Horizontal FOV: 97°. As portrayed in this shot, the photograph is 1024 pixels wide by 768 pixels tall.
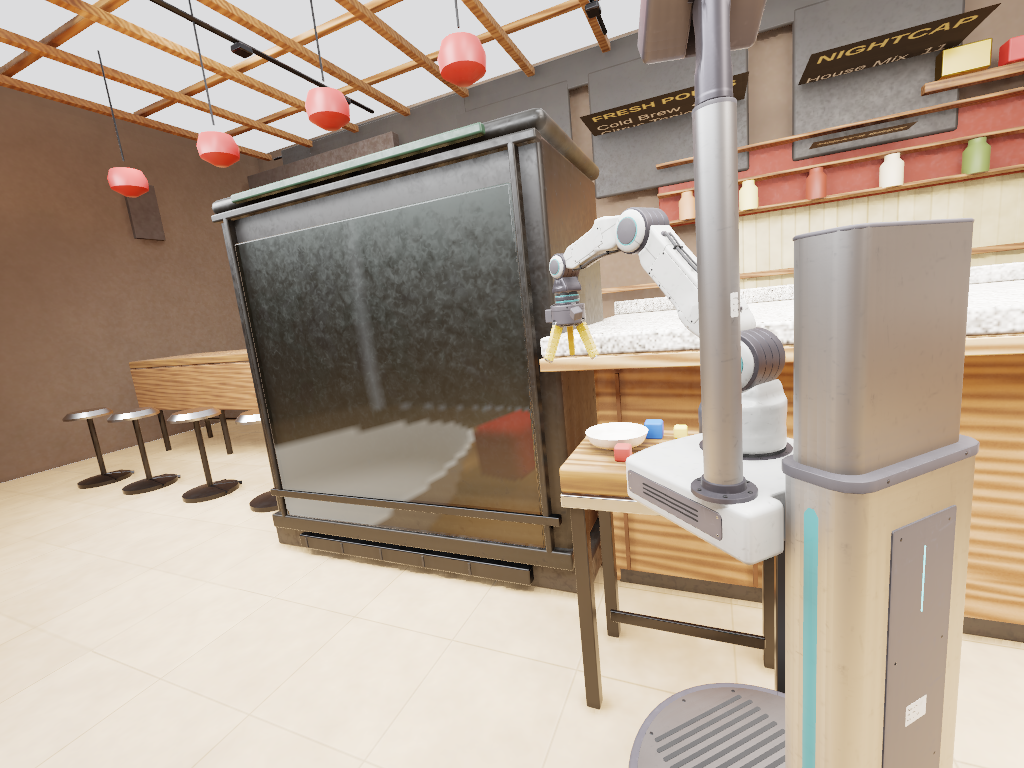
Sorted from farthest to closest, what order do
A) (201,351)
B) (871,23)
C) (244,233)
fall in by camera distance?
(201,351), (871,23), (244,233)

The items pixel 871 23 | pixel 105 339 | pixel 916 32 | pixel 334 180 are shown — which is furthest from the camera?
pixel 105 339

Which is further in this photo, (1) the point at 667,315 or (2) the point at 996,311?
(1) the point at 667,315

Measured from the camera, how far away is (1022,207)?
3.980m

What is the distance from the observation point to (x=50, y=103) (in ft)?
16.753

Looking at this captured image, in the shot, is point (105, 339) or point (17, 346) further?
point (105, 339)

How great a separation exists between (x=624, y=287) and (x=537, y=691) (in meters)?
4.611

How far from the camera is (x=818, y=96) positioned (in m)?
4.293

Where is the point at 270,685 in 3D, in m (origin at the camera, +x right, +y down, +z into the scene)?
(-0.876, 1.093, 1.640)

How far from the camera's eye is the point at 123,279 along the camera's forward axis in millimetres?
5700

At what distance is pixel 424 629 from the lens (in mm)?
1850

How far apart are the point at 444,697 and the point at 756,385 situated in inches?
56.54

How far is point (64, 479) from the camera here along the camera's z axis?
457.6cm

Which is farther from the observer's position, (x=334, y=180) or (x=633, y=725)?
(x=334, y=180)

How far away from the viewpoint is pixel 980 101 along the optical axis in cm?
384.2

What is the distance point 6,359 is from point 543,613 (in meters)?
6.255

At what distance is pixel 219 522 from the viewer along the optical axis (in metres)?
3.125

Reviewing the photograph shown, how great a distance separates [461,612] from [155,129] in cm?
757.2

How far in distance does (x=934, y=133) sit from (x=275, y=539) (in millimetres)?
6249

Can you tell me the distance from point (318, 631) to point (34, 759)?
0.858m

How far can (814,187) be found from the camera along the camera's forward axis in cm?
431.0

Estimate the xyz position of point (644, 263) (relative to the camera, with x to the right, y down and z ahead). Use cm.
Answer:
(26.9, -24.5, 91.8)

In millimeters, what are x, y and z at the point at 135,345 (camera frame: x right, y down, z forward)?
(-4829, -494, 5802)
